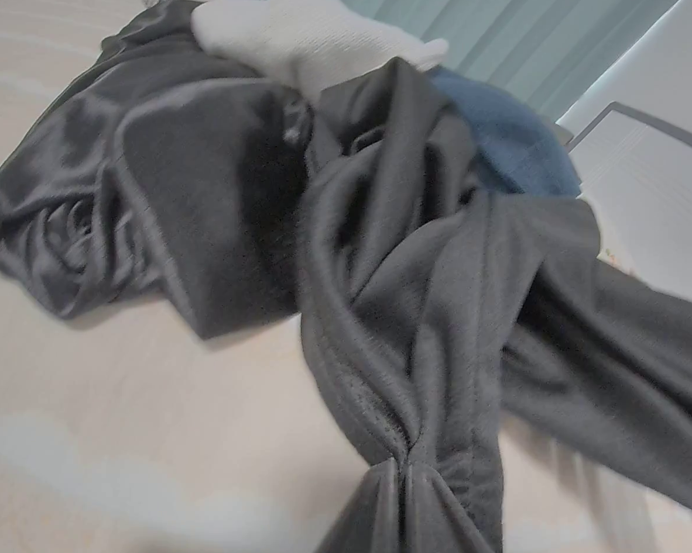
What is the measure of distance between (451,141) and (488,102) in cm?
11.7

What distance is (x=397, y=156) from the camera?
0.356ft

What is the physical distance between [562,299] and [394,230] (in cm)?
7.7

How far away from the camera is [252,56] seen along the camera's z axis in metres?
0.163

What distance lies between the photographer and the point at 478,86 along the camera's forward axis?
0.634 ft

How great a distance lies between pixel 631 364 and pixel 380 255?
0.114m

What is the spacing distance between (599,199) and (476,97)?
31.73 inches

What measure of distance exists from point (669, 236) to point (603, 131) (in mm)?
563

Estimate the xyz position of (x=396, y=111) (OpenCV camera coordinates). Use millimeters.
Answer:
(18, -68, 116)

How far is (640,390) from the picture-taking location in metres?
0.082

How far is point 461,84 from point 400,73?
99 millimetres

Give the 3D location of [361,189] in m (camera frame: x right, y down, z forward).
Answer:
(0.006, -0.035, 0.120)

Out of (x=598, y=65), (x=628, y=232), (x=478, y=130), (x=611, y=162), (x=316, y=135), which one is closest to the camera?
(x=316, y=135)

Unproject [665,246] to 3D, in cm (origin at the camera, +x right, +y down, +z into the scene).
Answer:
(68.0, -9.2, 43.6)

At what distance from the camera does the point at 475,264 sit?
10.8 cm

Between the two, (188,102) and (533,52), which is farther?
(533,52)

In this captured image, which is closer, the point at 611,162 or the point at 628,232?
the point at 628,232

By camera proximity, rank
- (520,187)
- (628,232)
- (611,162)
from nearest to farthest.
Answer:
(520,187), (628,232), (611,162)

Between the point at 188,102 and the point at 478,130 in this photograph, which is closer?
the point at 188,102

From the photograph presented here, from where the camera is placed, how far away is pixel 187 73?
0.375ft

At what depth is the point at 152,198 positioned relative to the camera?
0.084 metres

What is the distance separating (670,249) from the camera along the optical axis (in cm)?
42.5

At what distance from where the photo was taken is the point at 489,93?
0.640 ft
